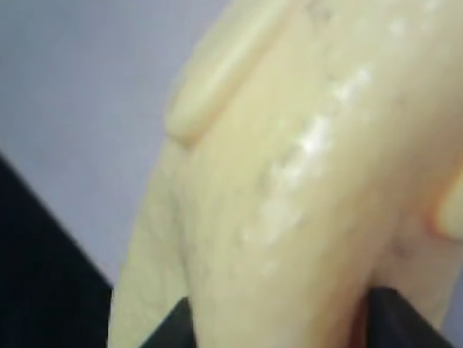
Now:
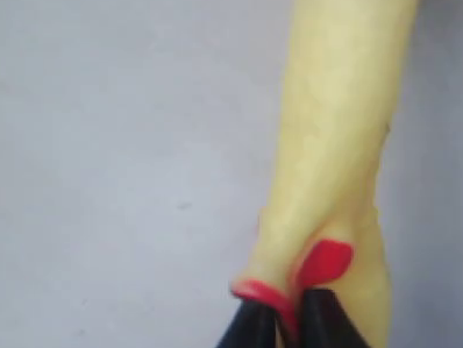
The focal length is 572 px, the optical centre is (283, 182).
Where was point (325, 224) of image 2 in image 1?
moved
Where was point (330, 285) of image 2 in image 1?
moved
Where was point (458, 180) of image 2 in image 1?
out of view
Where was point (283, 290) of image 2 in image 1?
moved
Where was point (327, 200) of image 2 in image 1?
moved
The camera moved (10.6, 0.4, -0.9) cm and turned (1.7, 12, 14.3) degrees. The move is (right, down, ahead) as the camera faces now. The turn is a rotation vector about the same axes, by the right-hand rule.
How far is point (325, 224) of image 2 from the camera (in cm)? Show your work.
Same point in image 1: it moved, so can't triangulate
Depth by eye ~ 10.8 cm
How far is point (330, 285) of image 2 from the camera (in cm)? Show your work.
Same point in image 1: it moved, so can't triangulate
Depth by eye ~ 11.4 cm
